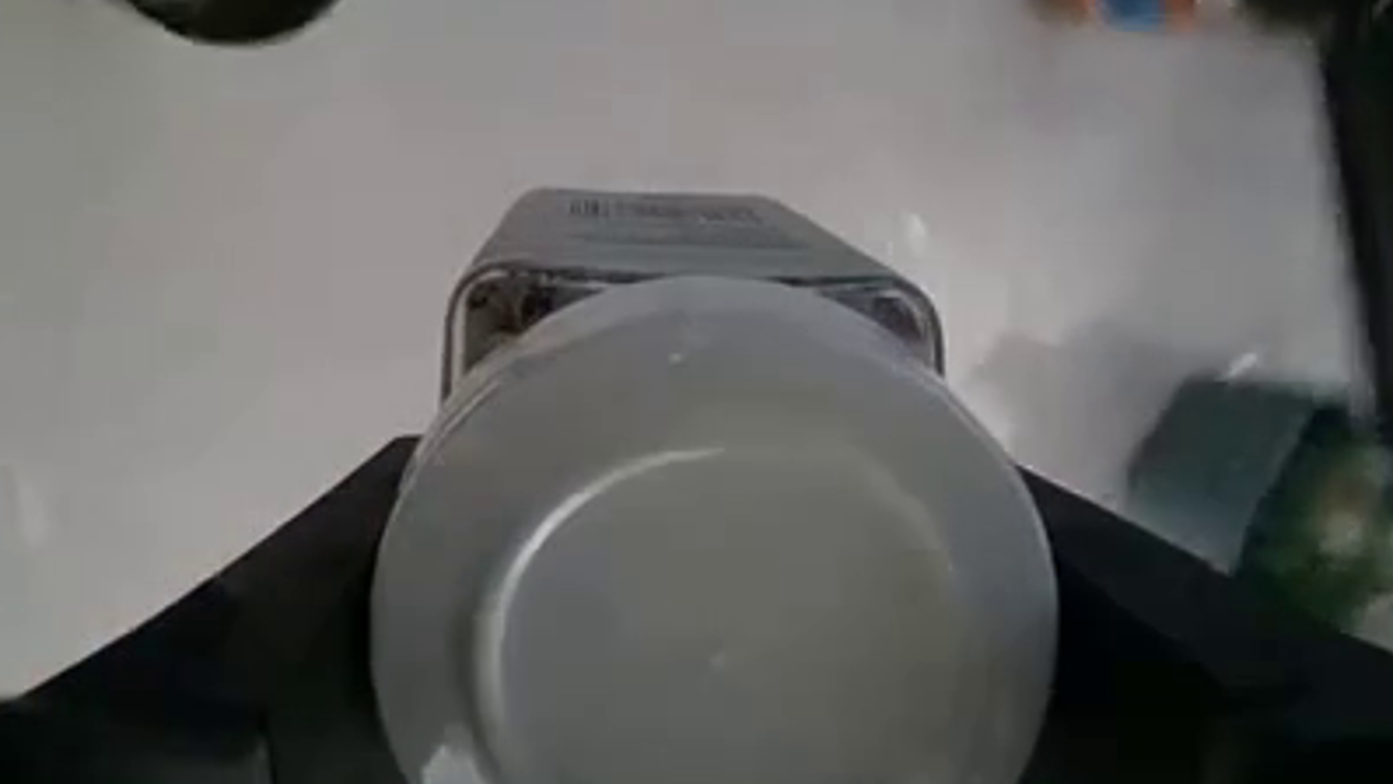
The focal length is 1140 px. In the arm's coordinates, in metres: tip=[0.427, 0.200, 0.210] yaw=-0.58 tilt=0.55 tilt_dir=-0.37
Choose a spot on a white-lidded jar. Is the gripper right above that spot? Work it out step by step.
White-lidded jar: at (715, 579)
Where the gripper would land: (192, 178)
Gap right in the image ≈ -0.021 m (as if seen from straight overhead; perspective puts the point's pixel right of the landing spot)
Gap up in the image ≈ 0.010 m (as if seen from straight overhead; perspective puts the point's pixel below the landing spot)
Image right, in the arm's axes = (cos(yaw), sin(yaw)) = (cos(-0.58), sin(-0.58)) = (0.836, -0.548)
Image up, in the arm's axes = (-sin(yaw), cos(yaw)) = (0.548, 0.836)
Move = gap right × image right + gap up × image up = -0.021 × (0.836, -0.548) + 0.010 × (0.548, 0.836) = (-0.012, 0.020) m
Target = tip + move = (0.427, 0.200) + (-0.012, 0.020) = (0.415, 0.220) m
Distance to move = √((-0.012)² + 0.020²) = 0.023 m
Lined up (within 0.02 m)? 0.023 ≥ 0.02, so no
